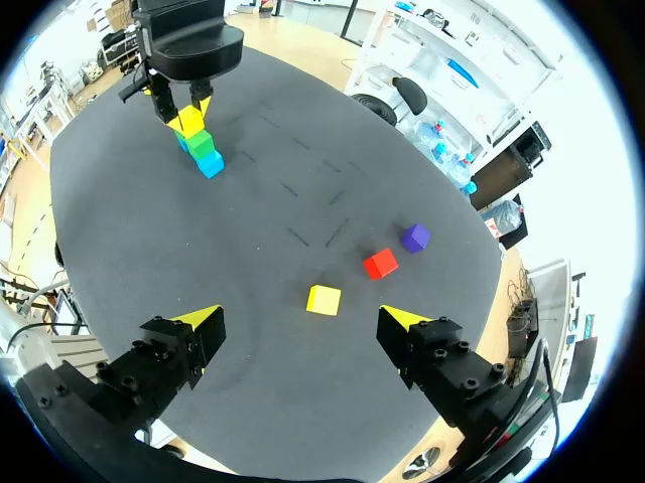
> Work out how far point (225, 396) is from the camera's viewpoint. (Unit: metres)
about 0.194 metres
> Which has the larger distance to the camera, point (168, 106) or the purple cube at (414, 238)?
the purple cube at (414, 238)
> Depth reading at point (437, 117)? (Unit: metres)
about 1.221 metres
